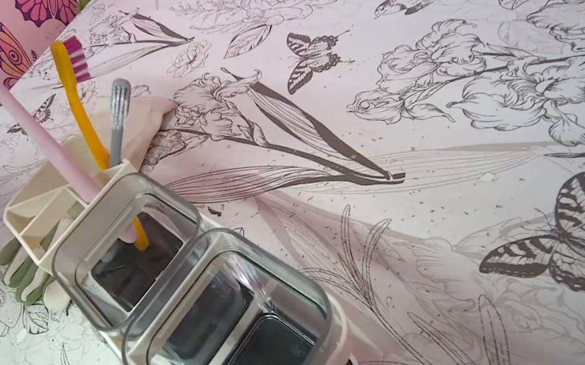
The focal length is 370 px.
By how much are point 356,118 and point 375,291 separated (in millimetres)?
152

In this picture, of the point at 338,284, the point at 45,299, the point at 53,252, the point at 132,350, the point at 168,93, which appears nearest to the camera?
the point at 132,350

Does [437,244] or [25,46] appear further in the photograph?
[25,46]

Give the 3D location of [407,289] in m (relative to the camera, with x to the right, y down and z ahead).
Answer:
(0.071, 0.066, 0.264)

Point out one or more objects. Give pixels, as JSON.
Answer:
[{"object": "yellow toothbrush", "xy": [78, 108]}, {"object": "green-white glove", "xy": [29, 264]}, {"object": "pink toothbrush", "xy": [41, 132]}]

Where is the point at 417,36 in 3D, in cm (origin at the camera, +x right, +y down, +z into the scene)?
(11.3, -12.9, 40.3)

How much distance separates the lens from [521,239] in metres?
0.272

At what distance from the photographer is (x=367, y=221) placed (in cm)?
29.8

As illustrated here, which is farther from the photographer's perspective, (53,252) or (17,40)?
(17,40)

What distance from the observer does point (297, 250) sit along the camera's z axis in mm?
294

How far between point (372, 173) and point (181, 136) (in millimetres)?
202

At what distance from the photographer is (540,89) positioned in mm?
337

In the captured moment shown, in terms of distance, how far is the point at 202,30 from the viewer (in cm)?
51.4

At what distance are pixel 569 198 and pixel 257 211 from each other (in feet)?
0.671

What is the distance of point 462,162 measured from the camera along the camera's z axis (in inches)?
12.29

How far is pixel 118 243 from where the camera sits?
0.233 metres

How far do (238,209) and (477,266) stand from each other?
0.571ft

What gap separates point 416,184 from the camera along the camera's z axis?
0.309 meters
